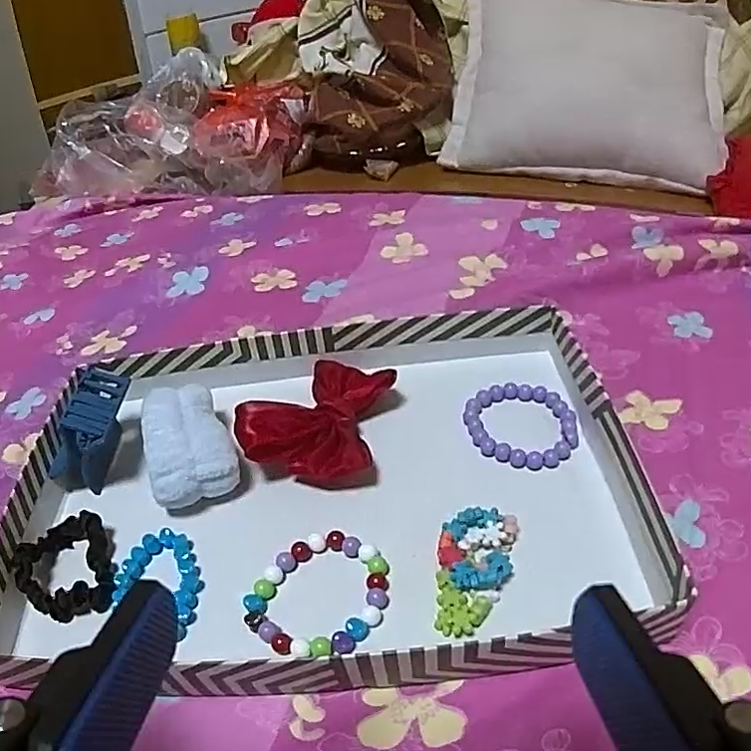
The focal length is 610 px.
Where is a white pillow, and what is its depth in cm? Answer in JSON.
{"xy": [591, 86], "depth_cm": 69.8}
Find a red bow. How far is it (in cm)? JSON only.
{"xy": [318, 425], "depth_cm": 33.4}
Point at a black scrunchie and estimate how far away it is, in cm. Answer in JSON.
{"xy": [64, 566], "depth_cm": 30.5}
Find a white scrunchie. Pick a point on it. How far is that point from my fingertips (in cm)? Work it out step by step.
Where the fingertips would meet: at (373, 595), depth ≈ 12.9 cm
White scrunchie: at (191, 445), depth ≈ 31.4 cm
Ahead = object depth − fingertip depth = 31.4 − 12.9 = 18.5 cm
Right of the fingertips ≈ -9.5 cm
Down from the fingertips ≈ -2.7 cm
Straight-line distance = √(ahead² + right² + down²) = √(18.5² + (-9.5)² + (-2.7)²) = 21.0 cm
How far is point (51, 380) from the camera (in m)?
0.454
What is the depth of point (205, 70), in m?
0.865
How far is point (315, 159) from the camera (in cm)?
85.7
